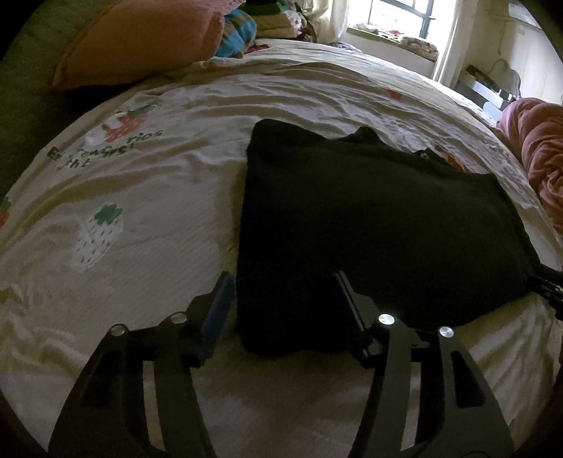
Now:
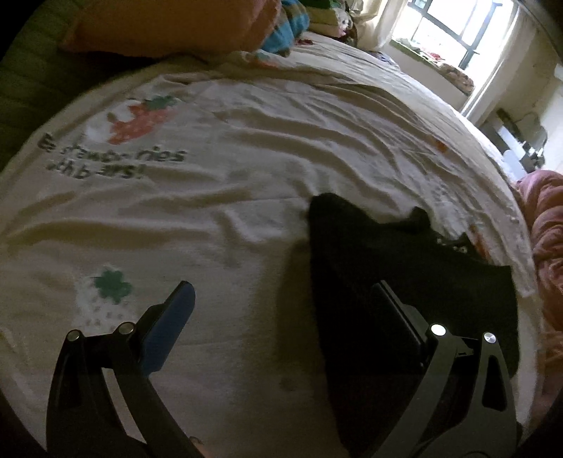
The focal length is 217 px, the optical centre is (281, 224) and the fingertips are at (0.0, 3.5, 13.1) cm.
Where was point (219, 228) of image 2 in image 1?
[187, 162]
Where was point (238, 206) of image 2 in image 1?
[201, 149]
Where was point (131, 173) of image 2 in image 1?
[123, 151]
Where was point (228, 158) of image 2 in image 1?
[194, 126]
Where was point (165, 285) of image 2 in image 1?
[147, 202]
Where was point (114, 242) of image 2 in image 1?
[111, 188]
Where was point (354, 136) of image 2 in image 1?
[300, 96]
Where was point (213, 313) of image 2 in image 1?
[180, 212]
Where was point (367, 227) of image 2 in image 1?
[305, 138]
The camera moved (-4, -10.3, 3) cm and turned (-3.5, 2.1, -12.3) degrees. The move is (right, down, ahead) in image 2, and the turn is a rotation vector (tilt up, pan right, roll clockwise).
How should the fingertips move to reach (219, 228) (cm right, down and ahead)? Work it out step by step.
In image 1: (187, 162)
Lens distortion: too large to triangulate
Depth ≈ 17.1 cm
Right of the camera = (x - centre x) × depth / focal length = (219 - 281) × 17.1 / 217 = -4.9 cm
Down from the camera = (y - centre y) × depth / focal length = (228 - 224) × 17.1 / 217 = 0.3 cm
From the fingertips = (right, down, depth) - fingertips = (-4.9, 0.3, 17.1) - (0.0, 3.5, 13.1) = (-4.9, -3.2, 4.0) cm
Between the fingers? no
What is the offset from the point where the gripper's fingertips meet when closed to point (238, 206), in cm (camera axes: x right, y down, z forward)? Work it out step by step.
In image 1: (201, 149)
Lens distortion: too large to triangulate
Depth ≈ 18.7 cm
Right of the camera = (x - centre x) × depth / focal length = (238 - 281) × 18.7 / 217 = -3.7 cm
Down from the camera = (y - centre y) × depth / focal length = (206 - 224) × 18.7 / 217 = -1.6 cm
From the fingertips = (right, down, depth) - fingertips = (-3.7, -1.6, 18.7) - (0.0, 3.5, 13.1) = (-3.7, -5.1, 5.6) cm
Between the fingers? no
